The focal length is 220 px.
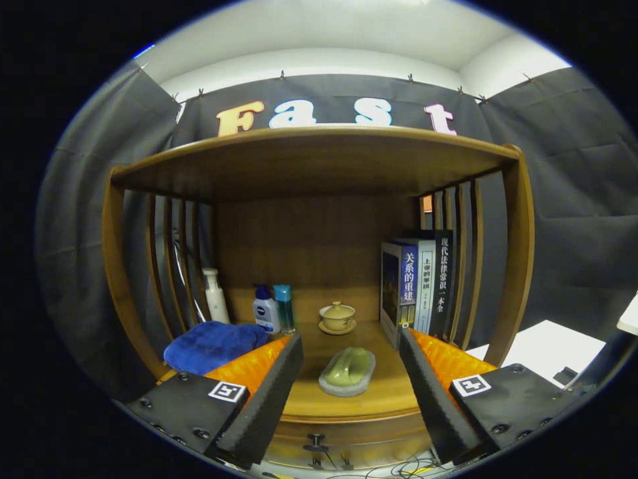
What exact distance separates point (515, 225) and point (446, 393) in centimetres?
24.3

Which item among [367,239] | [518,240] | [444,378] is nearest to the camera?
[444,378]

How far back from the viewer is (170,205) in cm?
35.9

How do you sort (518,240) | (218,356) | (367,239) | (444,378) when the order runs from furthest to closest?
(367,239) → (218,356) → (518,240) → (444,378)

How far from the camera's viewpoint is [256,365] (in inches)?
3.76

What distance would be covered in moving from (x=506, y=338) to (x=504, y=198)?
1.057 metres

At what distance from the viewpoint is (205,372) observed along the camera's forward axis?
243mm

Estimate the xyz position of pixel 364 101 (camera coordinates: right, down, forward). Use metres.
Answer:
(0.208, -0.853, 0.922)

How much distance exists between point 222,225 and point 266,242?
0.470 feet

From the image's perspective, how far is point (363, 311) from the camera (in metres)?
0.548

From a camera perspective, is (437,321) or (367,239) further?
(367,239)

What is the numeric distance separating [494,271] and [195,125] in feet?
6.089

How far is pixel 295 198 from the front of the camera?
21.60 inches

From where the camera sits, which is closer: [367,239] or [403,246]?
[403,246]

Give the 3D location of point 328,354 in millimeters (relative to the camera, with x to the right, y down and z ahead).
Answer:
(12, 268, 388)

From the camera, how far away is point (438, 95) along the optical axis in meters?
0.911

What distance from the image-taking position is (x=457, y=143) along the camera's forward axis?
17.8 centimetres

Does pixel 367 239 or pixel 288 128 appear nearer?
pixel 288 128

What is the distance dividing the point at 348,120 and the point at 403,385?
1.152 metres

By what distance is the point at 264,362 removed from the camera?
0.328 ft

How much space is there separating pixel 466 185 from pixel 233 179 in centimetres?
39.7

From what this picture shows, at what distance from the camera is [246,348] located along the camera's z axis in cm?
31.5

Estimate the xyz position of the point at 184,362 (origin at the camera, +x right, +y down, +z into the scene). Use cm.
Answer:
(-23.5, 22.3, 24.9)
